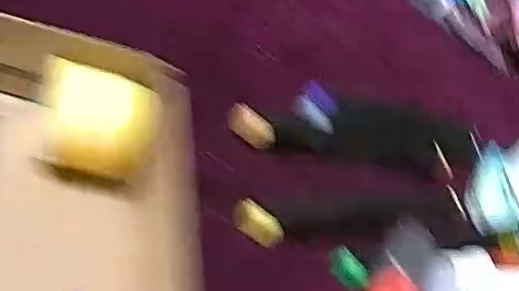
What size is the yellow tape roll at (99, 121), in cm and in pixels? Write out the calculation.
Physical size ~ 4.3 cm
Edges: (86, 180), (107, 70)
Size in pixels = sqrt((107 - 86)**2 + (180 - 70)**2) = 112 px
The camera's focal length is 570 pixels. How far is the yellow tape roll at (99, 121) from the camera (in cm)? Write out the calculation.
Distance from the camera = focal length * physical size / size in pixels = 570 * 4.3 / 112 = 21.9 cm
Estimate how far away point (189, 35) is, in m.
0.315
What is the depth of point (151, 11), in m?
0.311
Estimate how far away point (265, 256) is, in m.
0.252
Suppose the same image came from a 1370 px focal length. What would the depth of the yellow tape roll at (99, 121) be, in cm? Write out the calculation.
Distance from the camera = focal length * physical size / size in pixels = 1370 * 4.3 / 112 = 52.6 cm
